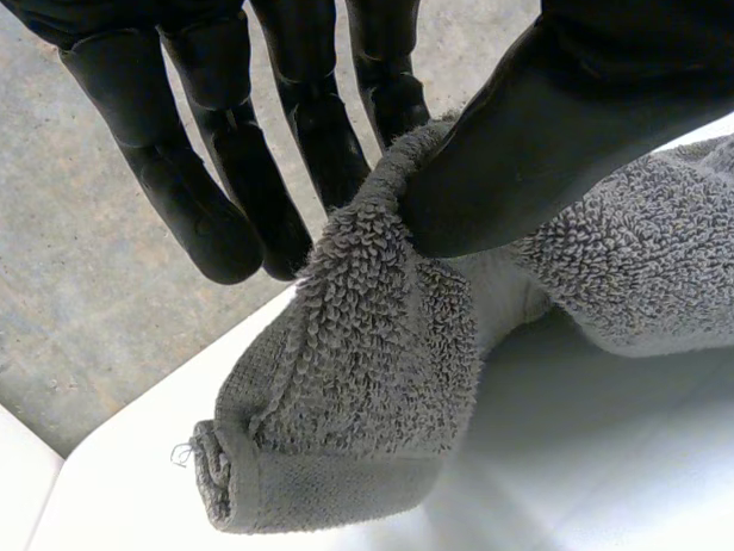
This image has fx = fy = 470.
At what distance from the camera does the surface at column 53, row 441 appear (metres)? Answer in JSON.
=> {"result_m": 0.613}
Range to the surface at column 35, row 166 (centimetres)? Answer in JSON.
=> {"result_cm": 55.5}
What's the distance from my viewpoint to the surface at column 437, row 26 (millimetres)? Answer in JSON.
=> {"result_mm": 711}
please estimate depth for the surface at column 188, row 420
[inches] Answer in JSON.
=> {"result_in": 19.8}
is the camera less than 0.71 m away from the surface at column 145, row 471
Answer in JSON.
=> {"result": true}
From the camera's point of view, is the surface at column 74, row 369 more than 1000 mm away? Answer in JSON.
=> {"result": false}
